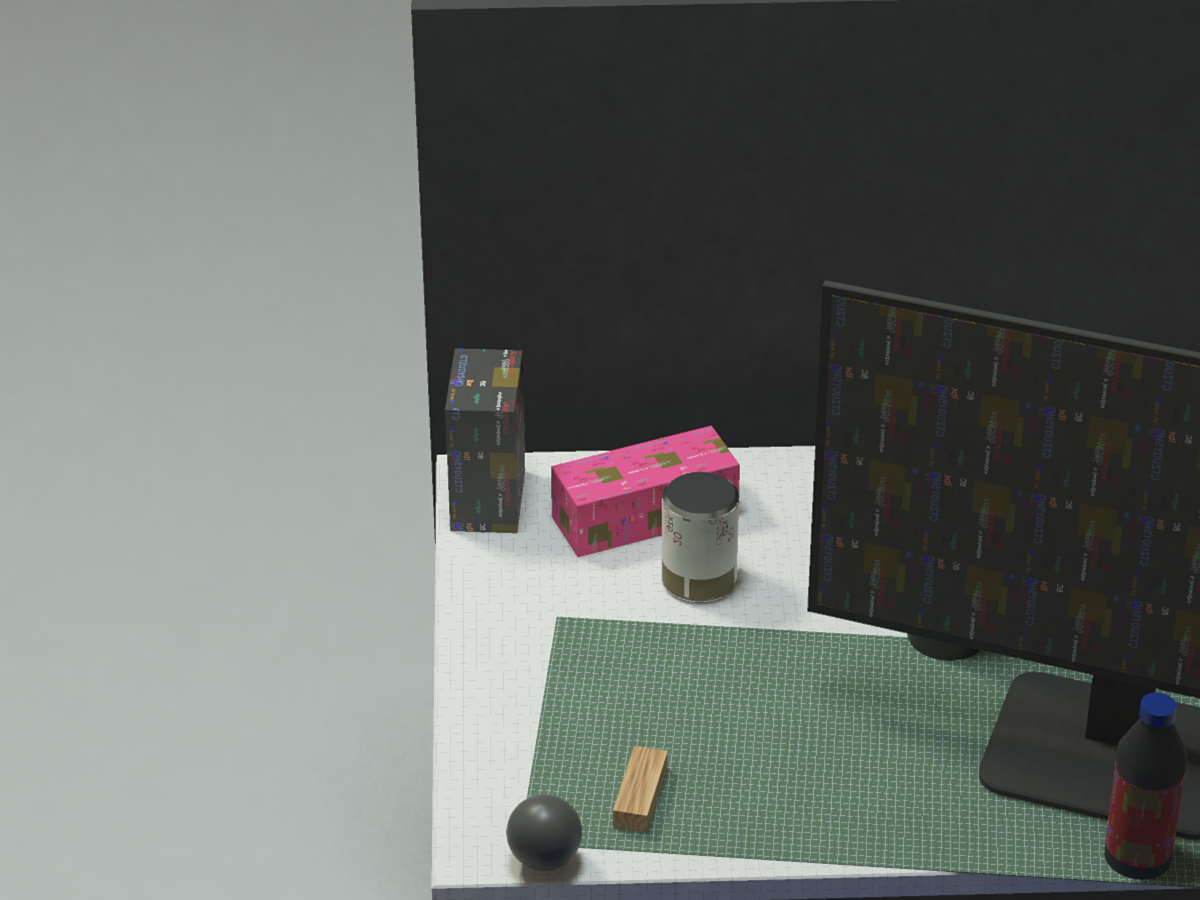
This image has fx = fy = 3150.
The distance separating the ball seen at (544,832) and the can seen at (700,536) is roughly 0.40 m.
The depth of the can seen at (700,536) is 3.00 m.
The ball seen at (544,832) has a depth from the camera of 2.72 m.
